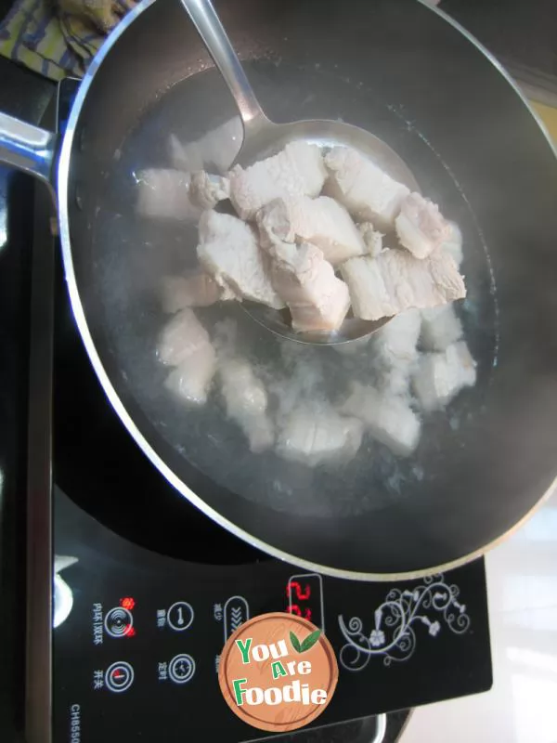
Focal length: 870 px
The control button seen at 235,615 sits 20.4 inches from the camera.
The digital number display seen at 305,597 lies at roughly 21.2 inches from the camera.
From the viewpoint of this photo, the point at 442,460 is 24.0 inches away.
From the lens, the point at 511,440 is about 24.0 inches away.
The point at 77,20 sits 23.9 inches from the camera.
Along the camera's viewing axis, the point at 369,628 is 21.6 inches out.
